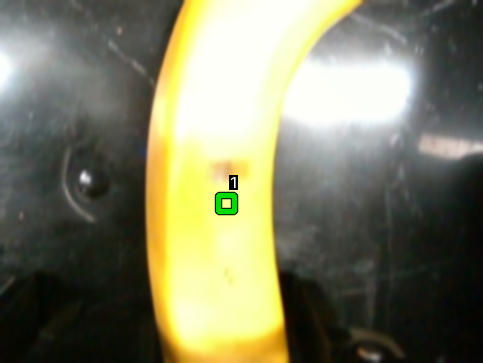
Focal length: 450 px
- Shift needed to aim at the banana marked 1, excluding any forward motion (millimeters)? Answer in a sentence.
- Move 18 millimetres right and 50 millimetres up to align with the banana marked 1.
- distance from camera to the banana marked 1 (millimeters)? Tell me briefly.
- About 112 millimetres from the camera.
